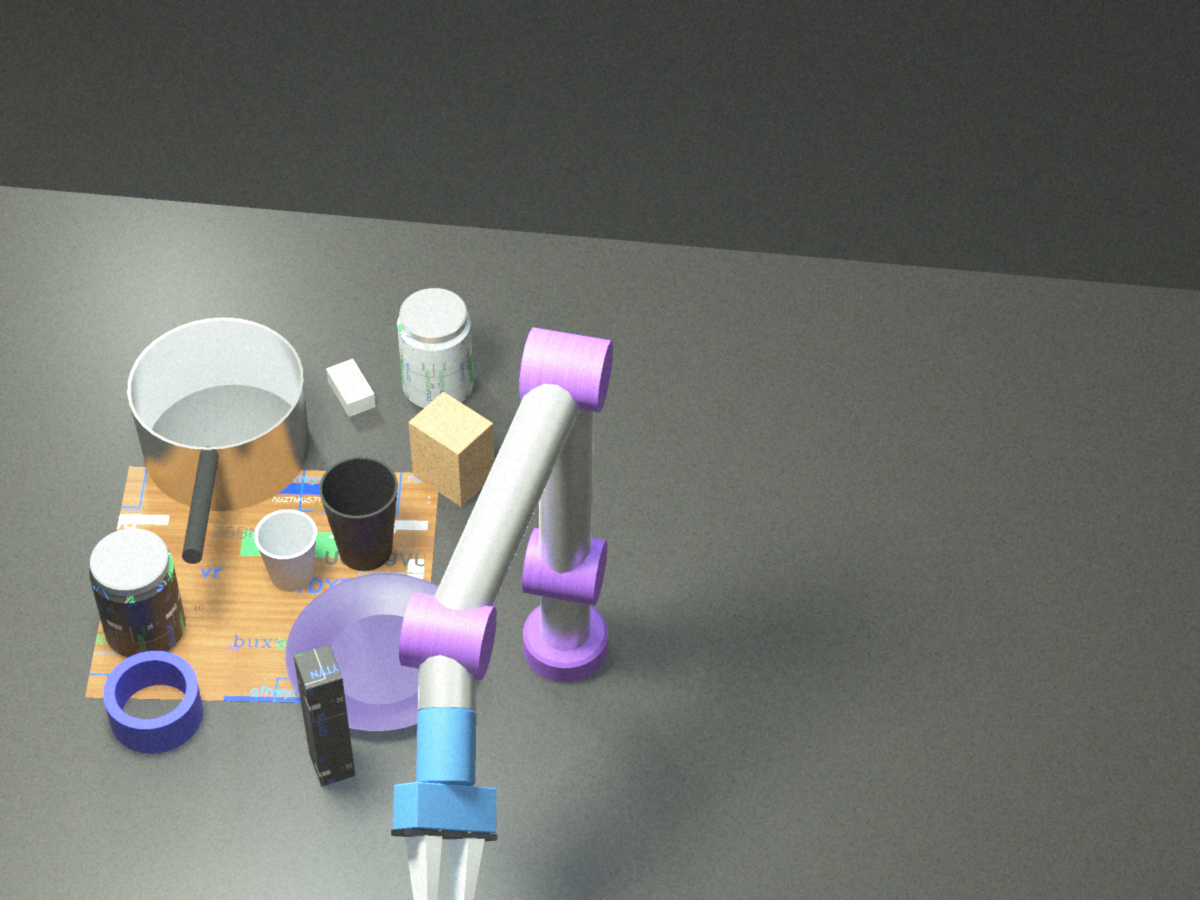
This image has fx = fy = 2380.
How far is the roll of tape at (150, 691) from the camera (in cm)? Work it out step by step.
Physical size ≈ 11.0 cm
Edge pixels: (141, 653), (165, 751)
Size in pixels = √((165 - 141)² + (751 - 653)²) = 101 px
Distance = focal length · physical size / size in pixels = 2380 · 11.0 / 101 = 259.2 cm
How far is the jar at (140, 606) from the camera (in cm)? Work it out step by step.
Physical size ≈ 13.8 cm
Edge pixels: (121, 530), (151, 650)
Size in pixels = √((151 - 121)² + (650 - 530)²) = 124 px
Distance = focal length · physical size / size in pixels = 2380 · 13.8 / 124 = 264.9 cm
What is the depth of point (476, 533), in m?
2.231
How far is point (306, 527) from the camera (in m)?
2.653
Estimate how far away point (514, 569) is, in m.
2.694
